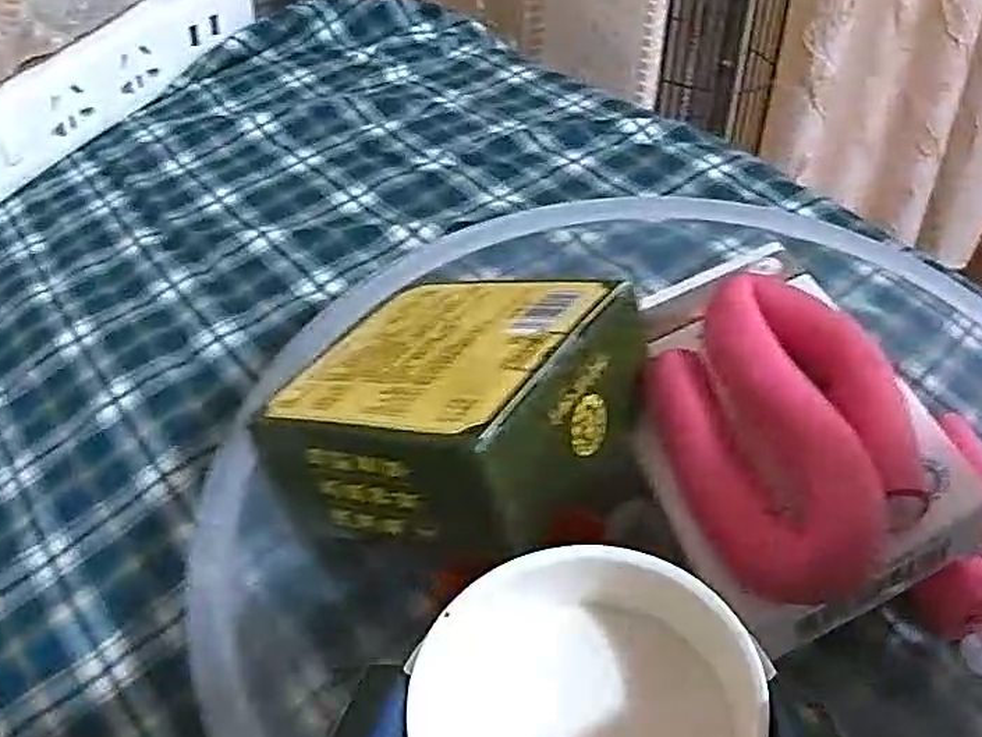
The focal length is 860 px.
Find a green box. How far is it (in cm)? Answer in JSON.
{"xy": [442, 427], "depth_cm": 15.2}
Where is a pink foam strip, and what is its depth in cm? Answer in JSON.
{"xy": [790, 427], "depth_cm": 16.0}
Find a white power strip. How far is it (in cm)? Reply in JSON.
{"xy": [87, 113], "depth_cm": 32.1}
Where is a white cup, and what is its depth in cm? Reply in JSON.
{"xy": [588, 732], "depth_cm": 11.2}
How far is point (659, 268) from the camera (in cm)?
24.7
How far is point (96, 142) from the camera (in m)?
0.330
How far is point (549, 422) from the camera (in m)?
0.162
